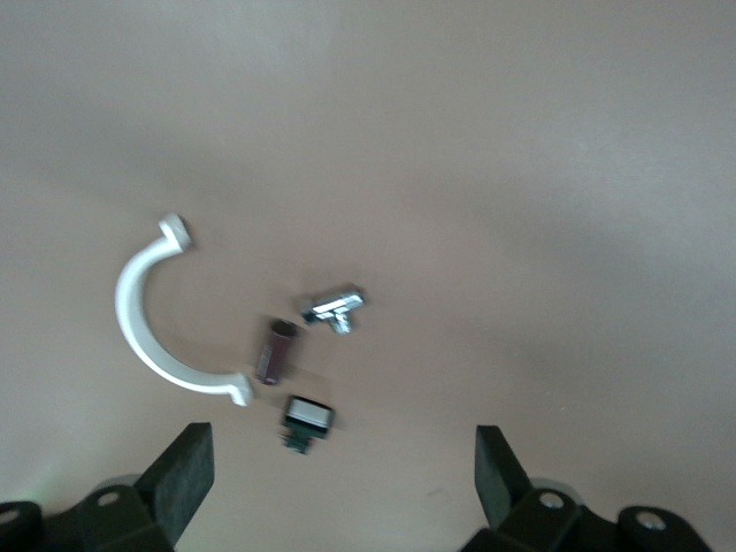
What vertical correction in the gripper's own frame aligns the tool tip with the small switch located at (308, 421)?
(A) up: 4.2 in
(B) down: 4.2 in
B
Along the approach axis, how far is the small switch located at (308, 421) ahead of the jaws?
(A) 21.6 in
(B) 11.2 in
B
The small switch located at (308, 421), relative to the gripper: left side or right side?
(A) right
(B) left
B
